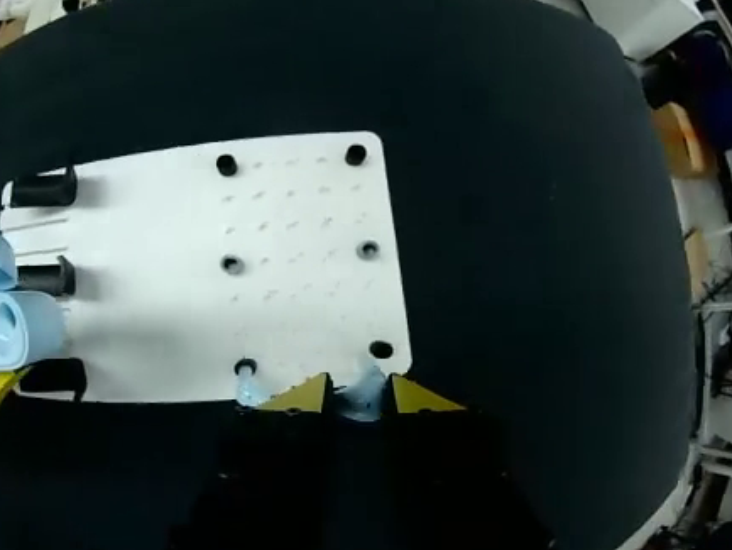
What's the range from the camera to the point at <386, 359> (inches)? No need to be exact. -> 9
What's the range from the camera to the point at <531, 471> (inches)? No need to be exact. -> 10
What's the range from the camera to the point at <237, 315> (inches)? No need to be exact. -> 8
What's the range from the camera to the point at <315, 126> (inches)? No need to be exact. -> 9
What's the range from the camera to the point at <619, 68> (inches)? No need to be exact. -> 12
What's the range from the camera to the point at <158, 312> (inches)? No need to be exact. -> 7
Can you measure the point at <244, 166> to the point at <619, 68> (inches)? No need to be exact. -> 18
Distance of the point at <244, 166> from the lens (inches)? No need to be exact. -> 8
